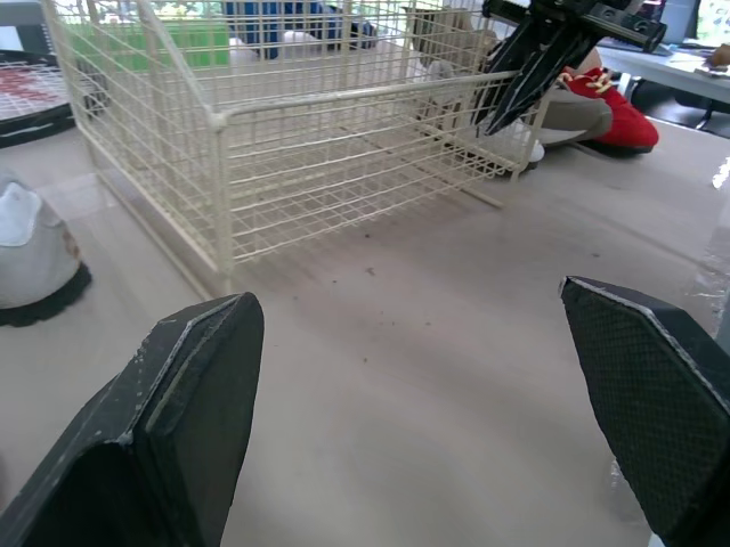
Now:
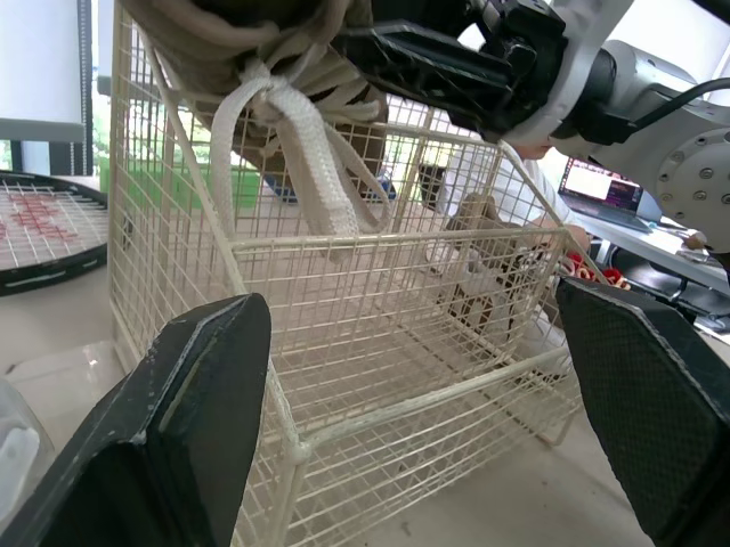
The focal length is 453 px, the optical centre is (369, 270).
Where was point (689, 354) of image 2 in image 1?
on the gripper
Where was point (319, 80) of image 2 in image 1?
out of view
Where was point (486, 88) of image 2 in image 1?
out of view
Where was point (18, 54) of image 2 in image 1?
out of view
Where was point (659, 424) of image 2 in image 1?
on the gripper
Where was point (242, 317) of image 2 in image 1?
on the gripper
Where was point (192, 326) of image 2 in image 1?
on the gripper
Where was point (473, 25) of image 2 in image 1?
out of view
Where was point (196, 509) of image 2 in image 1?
on the gripper
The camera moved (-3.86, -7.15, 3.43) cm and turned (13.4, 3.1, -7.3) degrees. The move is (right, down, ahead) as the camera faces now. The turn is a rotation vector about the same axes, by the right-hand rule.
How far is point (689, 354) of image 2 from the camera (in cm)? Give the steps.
Same point in image 1: it moves with the camera, so can't triangulate
Depth by eye: about 6.3 cm
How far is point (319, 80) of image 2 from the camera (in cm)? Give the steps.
Same point in image 1: out of view, so can't triangulate
Depth by eye: about 19.4 cm
